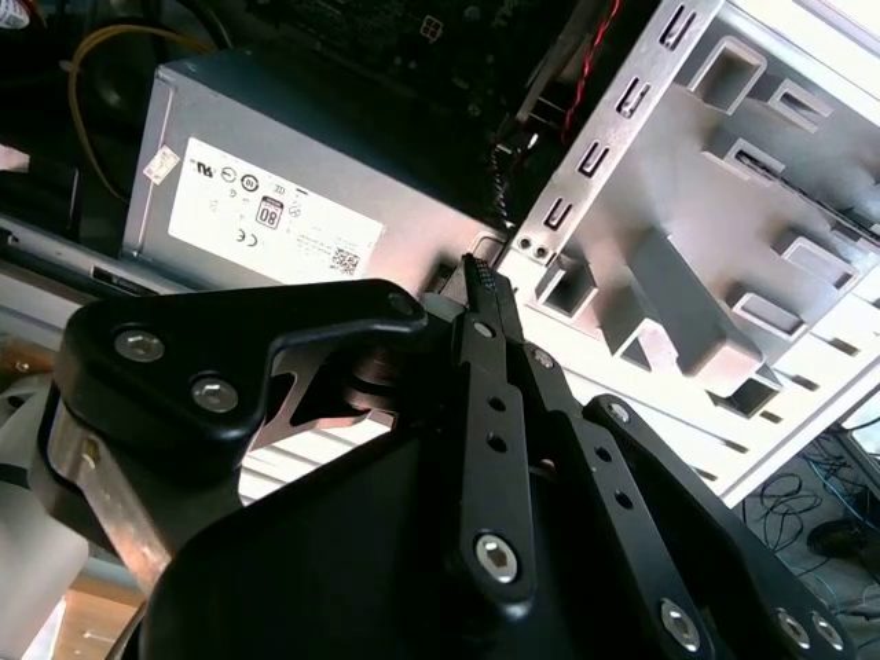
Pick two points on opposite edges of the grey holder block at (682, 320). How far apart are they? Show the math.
Real size ≈ 3.0 cm
Opposite edges: (666, 334), (712, 296)
Size in pixels = sqrt((712 - 666)^2 + (334 - 296)^2) = 60 px
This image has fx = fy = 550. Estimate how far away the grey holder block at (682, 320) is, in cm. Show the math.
Distance from the camera = focal length * real size / size in pixels = 550 * 3.0 / 60 = 27.5 cm
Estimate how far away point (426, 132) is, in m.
0.289
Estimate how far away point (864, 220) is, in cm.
34.1
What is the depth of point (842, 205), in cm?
35.2
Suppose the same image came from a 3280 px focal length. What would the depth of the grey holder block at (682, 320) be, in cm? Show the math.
Distance from the camera = focal length * real size / size in pixels = 3280 * 3.0 / 60 = 164.0 cm
